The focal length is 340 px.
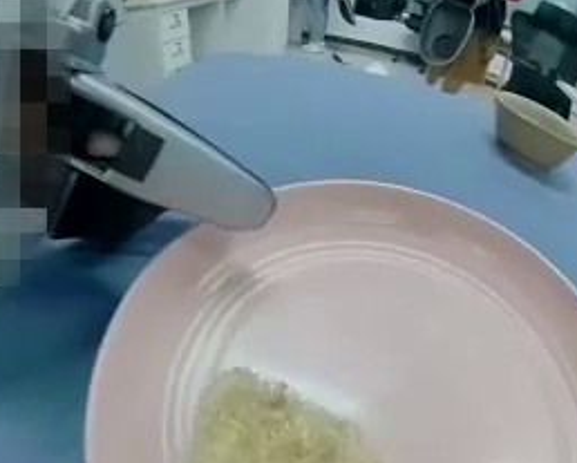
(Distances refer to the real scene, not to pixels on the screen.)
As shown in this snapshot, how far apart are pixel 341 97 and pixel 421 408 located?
1.250 ft

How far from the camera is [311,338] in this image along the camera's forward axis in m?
0.157

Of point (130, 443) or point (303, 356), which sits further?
point (303, 356)

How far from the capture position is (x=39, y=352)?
0.138 meters

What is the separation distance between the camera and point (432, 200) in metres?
0.213

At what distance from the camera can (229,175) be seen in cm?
15.0

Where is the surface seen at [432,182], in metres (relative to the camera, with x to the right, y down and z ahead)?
(0.125, -0.047, 0.305)

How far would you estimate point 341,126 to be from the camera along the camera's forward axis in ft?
1.202

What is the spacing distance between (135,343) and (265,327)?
6.2 cm

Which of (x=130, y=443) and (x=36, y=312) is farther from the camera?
(x=36, y=312)

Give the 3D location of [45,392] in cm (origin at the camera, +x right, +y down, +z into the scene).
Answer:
(-11.6, 7.0, 12.2)

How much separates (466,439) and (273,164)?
24.1 cm

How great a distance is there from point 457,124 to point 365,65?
366.7 cm

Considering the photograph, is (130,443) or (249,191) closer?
(130,443)

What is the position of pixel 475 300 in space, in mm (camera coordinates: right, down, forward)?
(108, 34, 186)

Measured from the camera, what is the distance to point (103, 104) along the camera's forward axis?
0.121 m

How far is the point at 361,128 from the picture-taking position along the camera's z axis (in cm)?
36.8

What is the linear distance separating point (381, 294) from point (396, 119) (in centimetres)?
28.1

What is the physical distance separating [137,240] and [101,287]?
0.137 ft

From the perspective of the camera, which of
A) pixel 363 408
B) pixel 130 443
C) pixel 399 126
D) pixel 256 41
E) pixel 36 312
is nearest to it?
pixel 130 443

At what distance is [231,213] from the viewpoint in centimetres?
15.6

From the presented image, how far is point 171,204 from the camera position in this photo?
0.464 feet

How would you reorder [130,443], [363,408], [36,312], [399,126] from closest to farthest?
1. [130,443]
2. [363,408]
3. [36,312]
4. [399,126]
